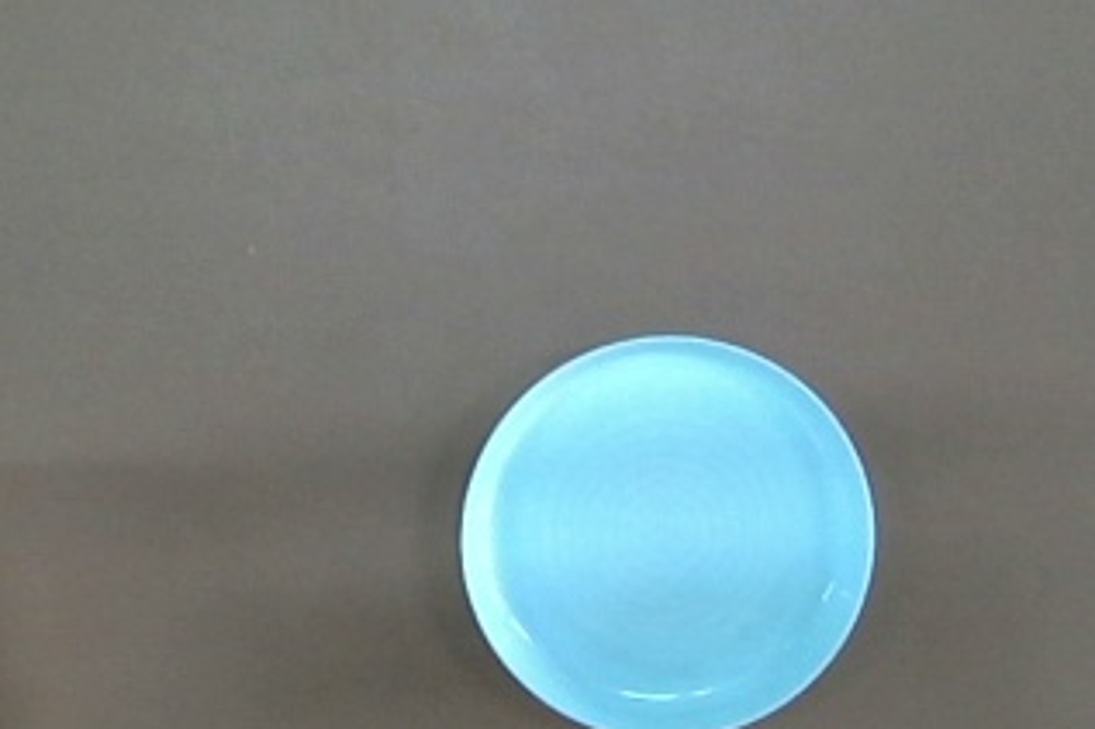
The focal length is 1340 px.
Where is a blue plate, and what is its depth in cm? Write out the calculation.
Pixel: (668, 502)
Edges: (464, 537), (872, 537)
Apparent size = 872 - 464 = 408 px
Physical size ≈ 18.2 cm
Depth = focal length · physical size / apparent size = 1340 · 18.2 / 408 = 59.8 cm
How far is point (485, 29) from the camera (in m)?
0.594
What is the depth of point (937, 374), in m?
0.608
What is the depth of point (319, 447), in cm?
61.1
